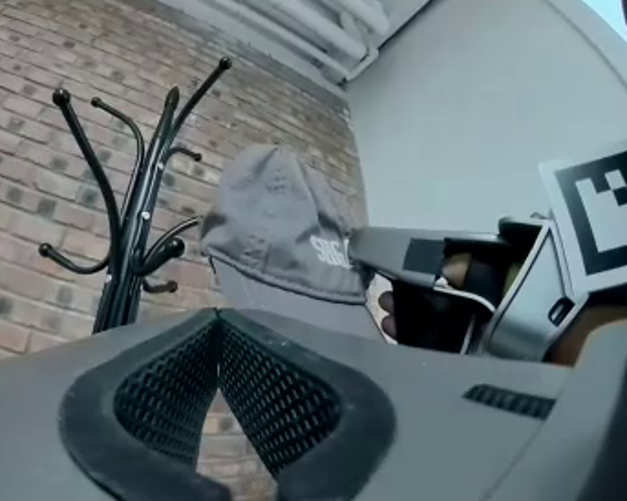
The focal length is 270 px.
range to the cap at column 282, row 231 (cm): 17.8
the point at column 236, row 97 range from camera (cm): 92.3
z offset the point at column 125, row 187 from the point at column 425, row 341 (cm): 37.1
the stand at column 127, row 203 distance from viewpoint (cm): 34.1
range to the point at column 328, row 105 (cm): 139.2
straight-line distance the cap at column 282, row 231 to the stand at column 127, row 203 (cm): 30.2
